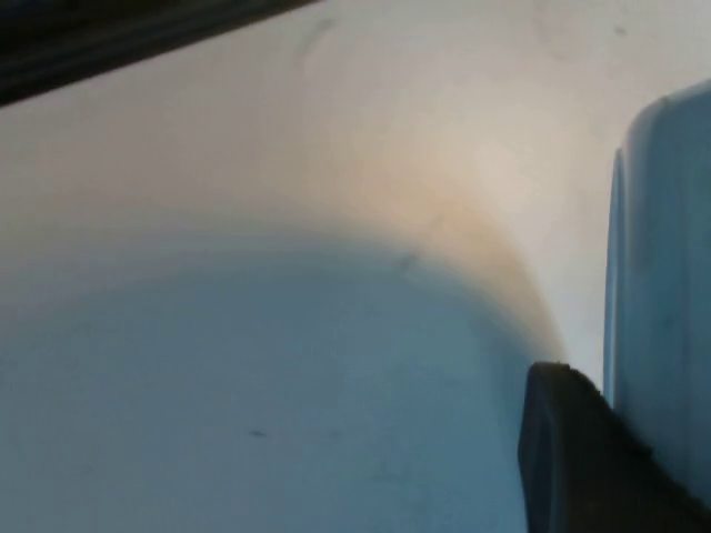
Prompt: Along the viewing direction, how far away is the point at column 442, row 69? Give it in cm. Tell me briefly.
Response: Roughly 26.3 centimetres.

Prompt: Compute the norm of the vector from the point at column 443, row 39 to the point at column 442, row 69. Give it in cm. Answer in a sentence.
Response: It comes to 1.3 centimetres.

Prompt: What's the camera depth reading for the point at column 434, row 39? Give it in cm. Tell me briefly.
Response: Around 26.4 centimetres.

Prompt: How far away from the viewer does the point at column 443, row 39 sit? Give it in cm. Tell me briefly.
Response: Maybe 26.7 centimetres.

